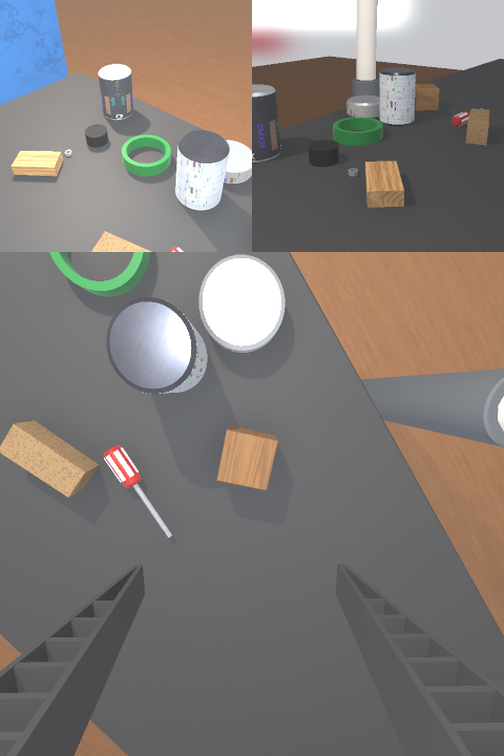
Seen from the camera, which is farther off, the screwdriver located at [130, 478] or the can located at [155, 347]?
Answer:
the screwdriver
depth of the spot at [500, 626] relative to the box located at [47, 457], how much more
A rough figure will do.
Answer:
0.86 m
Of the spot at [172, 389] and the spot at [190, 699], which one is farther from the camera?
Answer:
the spot at [190, 699]
